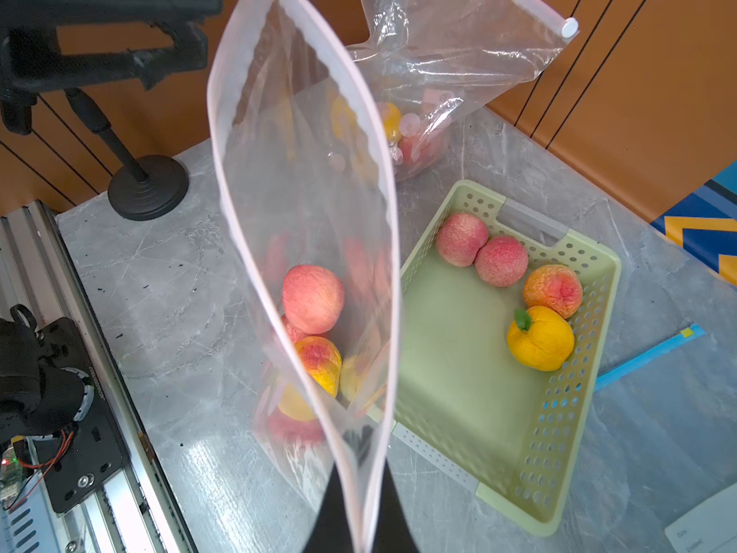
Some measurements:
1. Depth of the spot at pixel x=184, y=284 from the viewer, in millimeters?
~417 millimeters
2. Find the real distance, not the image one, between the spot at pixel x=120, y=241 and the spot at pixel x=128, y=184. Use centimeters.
~8.5 centimeters
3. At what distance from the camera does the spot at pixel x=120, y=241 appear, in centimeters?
~44.1 centimeters
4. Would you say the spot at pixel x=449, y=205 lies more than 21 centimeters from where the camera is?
yes
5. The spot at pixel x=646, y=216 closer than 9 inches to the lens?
no
